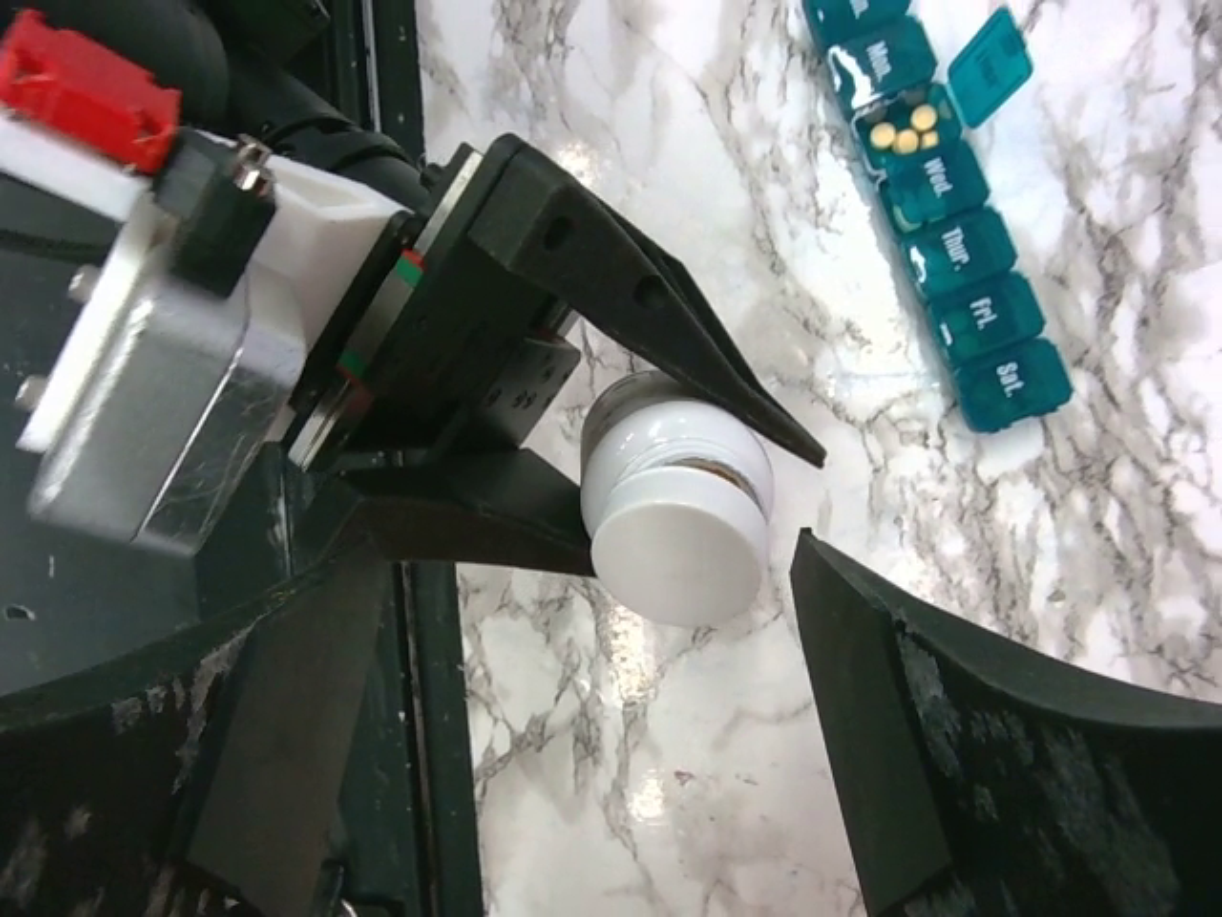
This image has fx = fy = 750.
### Hit the teal pill organizer located at (1020, 383) sideways toward the nearest side edge of the frame. Which way is that, right or left?
right

### Hooking the teal pill organizer located at (1020, 383) and towing it rightward across the picture would take it which way, away from the centre or toward the centre?
away from the centre

